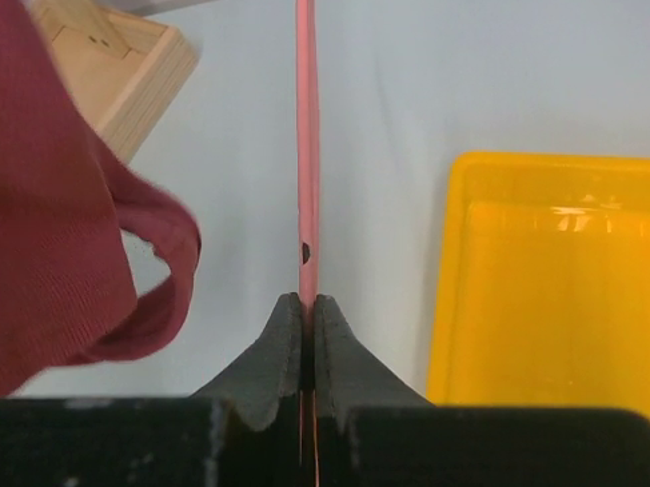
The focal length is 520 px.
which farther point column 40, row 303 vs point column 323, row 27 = point column 323, row 27
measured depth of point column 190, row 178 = 534 millimetres
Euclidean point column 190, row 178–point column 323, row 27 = 220 millimetres
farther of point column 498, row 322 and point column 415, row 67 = point column 415, row 67
